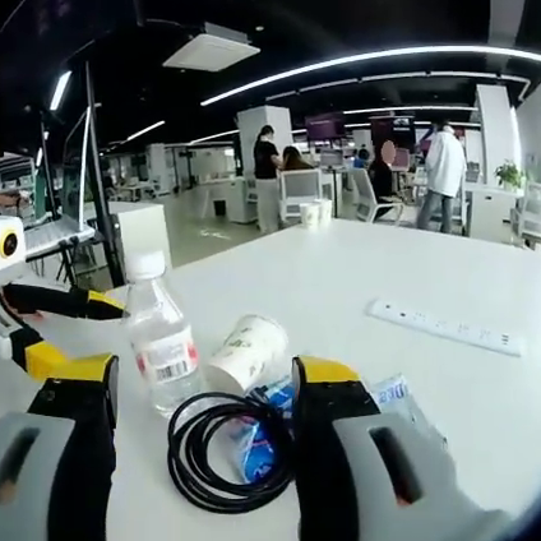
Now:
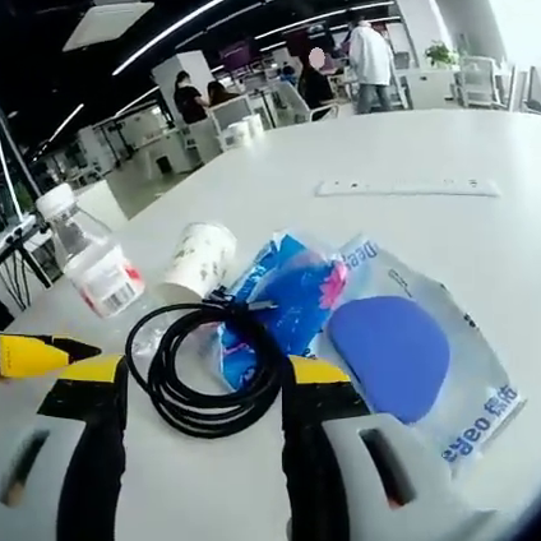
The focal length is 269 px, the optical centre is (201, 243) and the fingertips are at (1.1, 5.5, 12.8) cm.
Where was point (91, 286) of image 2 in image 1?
[151, 354]
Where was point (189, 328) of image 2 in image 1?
[227, 418]
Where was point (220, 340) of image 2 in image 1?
[251, 436]
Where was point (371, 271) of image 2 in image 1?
[394, 411]
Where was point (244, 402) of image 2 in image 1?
[253, 495]
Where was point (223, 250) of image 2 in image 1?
[275, 351]
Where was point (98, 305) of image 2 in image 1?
[150, 371]
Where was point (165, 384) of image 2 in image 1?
[192, 460]
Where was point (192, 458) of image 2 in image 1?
[192, 523]
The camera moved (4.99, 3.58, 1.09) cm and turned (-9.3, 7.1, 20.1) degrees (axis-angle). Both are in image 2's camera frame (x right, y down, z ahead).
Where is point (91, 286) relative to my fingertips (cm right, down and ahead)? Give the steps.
In image 1: (151, 354)
Lens distortion: too large to triangulate
Estimated depth ≈ 20.0 cm
Right of the camera ≈ -8.8 cm
Down from the camera ≈ 3.4 cm
From the fingertips = (right, down, depth) - fingertips = (-8.8, 3.4, 20.0) - (1.1, 5.5, 12.8) = (-9.9, -2.1, 7.2) cm
If I closed now, would that point be between the fingertips? no
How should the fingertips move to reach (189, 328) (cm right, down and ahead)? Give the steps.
In image 1: (227, 418)
Lens distortion: too large to triangulate
Estimated depth ≈ 20.2 cm
Right of the camera ≈ -1.0 cm
Down from the camera ≈ 6.6 cm
From the fingertips = (right, down, depth) - fingertips = (-1.0, 6.6, 20.2) - (1.1, 5.5, 12.8) = (-2.1, 1.1, 7.4) cm
If I closed now, would that point be between the fingertips? no
